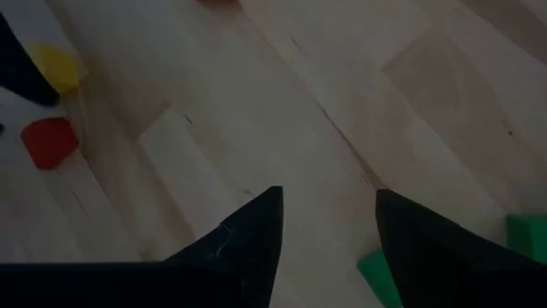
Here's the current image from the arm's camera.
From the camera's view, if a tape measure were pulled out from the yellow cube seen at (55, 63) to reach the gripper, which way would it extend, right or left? Right.
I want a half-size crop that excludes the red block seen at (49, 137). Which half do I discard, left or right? Left.
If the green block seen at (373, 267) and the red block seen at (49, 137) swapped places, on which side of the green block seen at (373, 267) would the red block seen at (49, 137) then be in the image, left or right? Right.
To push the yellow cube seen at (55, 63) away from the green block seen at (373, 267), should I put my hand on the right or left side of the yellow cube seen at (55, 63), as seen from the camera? Right.
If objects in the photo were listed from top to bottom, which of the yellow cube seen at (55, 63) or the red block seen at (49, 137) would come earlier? The yellow cube.
